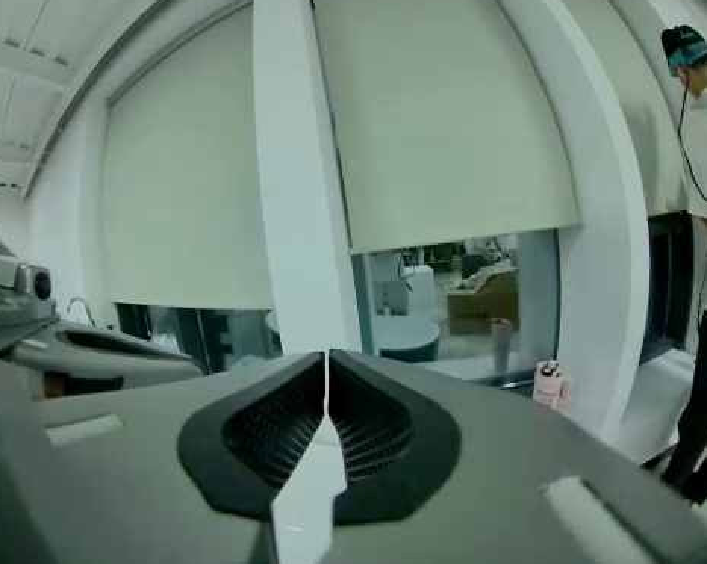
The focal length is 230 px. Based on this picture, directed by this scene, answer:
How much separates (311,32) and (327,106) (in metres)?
0.33

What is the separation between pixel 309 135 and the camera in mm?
546

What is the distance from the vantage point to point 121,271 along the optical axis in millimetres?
1008

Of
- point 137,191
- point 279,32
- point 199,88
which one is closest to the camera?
point 279,32

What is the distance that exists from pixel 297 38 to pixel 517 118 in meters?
0.79

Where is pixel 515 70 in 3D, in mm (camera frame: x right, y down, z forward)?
(605, -703, 512)

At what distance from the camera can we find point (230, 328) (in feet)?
4.05

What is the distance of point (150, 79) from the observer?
0.74 meters

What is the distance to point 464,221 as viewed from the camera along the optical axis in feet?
2.15

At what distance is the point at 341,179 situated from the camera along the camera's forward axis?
69.6 centimetres

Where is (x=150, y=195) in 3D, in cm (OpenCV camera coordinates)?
(-104.4, -40.8, 85.7)

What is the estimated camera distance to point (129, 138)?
0.84 m

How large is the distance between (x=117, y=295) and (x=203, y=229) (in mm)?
992

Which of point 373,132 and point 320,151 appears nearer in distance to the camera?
point 320,151

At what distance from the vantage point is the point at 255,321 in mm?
1188

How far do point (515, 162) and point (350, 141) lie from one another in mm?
544

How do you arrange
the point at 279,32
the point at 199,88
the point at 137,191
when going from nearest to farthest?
the point at 279,32, the point at 199,88, the point at 137,191

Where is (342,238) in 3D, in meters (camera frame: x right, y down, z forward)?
(-0.031, -0.130, 0.673)

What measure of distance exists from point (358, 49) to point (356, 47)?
0.01 meters

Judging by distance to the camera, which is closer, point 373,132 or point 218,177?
point 373,132

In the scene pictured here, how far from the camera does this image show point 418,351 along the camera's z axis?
4.015 feet

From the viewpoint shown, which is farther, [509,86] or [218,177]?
[218,177]

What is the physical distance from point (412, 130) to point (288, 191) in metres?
0.45
